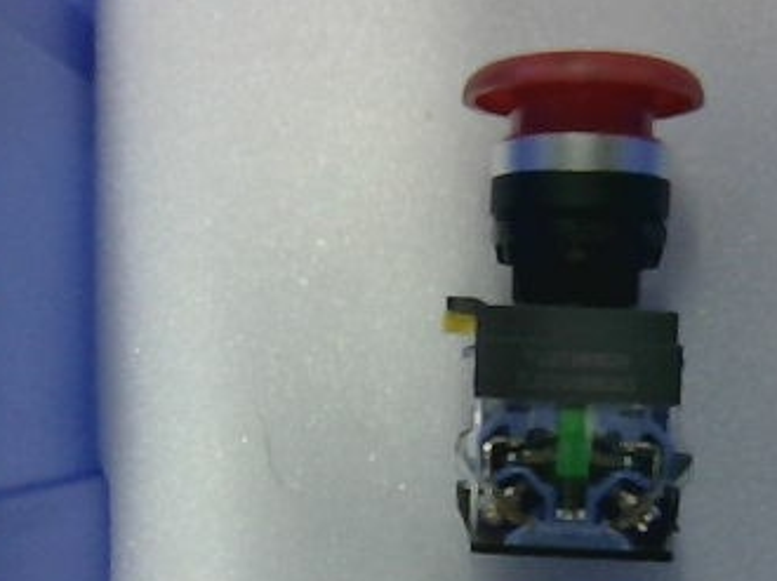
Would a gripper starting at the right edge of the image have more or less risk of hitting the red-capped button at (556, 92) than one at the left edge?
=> More.
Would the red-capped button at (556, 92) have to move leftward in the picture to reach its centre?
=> Yes.
